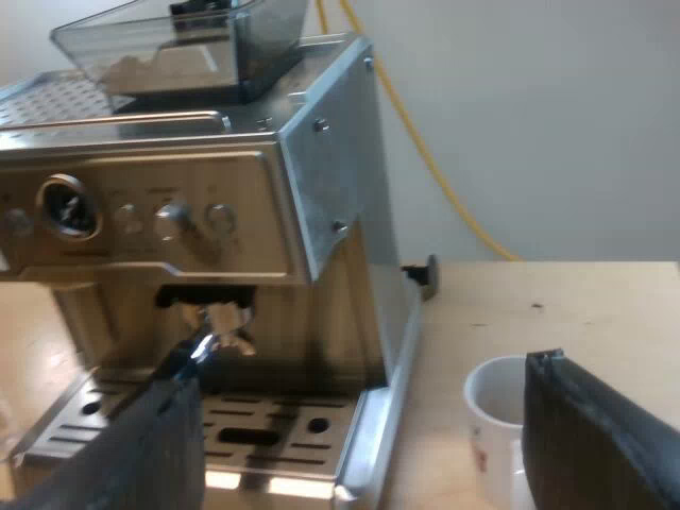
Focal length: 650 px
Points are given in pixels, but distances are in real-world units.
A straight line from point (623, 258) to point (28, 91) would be 43.5 in long.
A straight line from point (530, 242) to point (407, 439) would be 32.1 in long.
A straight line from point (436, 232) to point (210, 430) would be 34.4 in long.
